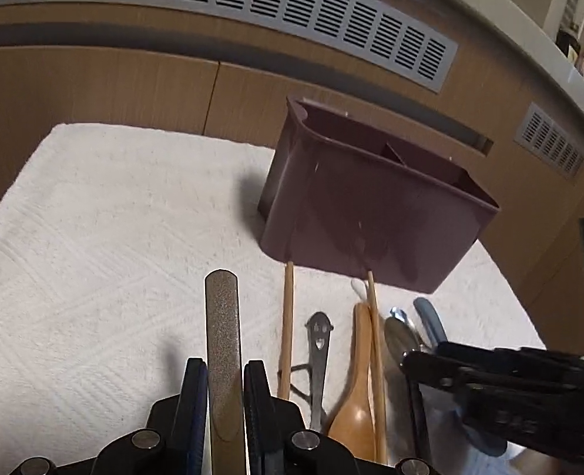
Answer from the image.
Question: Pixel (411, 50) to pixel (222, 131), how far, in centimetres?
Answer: approx 27.0 centimetres

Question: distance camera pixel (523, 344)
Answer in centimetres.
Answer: It's 32.8 centimetres away.

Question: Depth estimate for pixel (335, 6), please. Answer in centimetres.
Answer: I'd estimate 35.6 centimetres.

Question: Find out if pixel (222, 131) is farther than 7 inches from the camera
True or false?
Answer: true

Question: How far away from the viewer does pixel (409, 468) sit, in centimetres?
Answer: 6.5 centimetres or so.

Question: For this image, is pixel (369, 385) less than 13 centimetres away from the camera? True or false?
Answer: false

